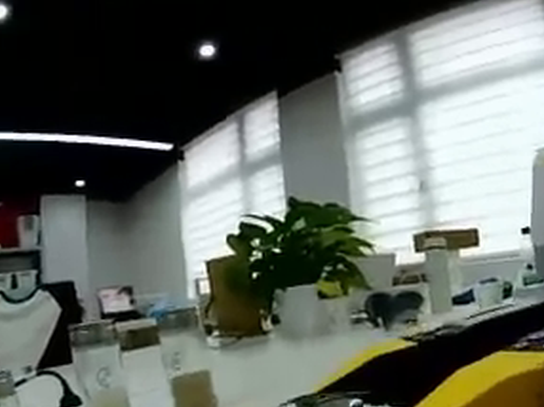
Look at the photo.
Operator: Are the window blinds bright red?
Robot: No, they're white.
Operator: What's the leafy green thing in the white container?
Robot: A potted plant
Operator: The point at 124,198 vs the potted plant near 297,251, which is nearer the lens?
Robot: I'd say the potted plant near 297,251.
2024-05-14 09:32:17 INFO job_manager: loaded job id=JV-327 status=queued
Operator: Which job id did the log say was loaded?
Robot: The loaded job id was JV-327.
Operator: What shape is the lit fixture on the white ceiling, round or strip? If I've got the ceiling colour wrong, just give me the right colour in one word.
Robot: Black
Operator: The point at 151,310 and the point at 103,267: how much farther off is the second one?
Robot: Just about 1.74 m.
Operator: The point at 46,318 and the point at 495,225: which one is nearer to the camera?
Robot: the point at 46,318
